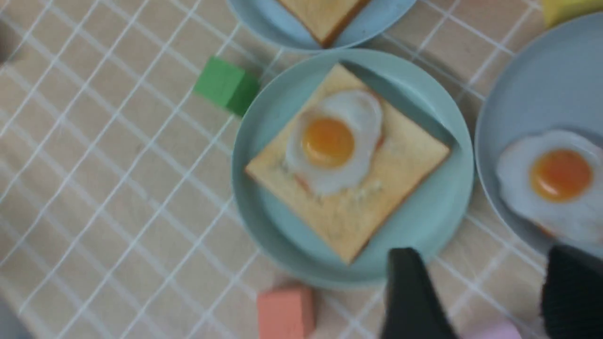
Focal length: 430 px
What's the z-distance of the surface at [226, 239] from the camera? It's about 14 inches away.
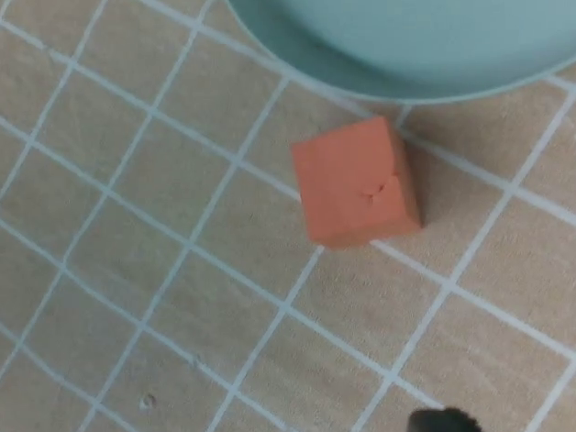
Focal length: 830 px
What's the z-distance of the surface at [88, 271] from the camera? It's about 14 inches away.
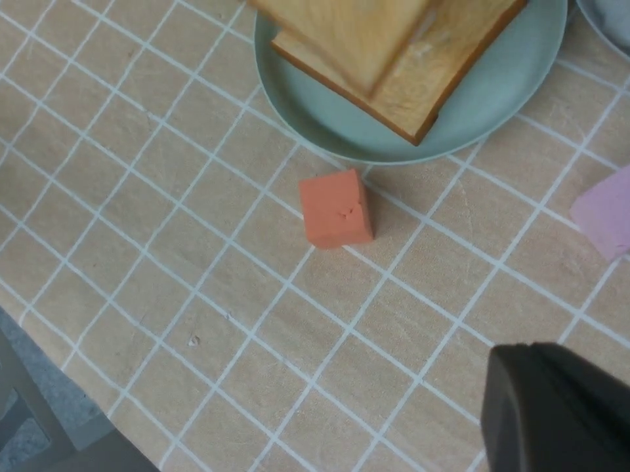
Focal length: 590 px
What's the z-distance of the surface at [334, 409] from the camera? It's about 14 inches away.
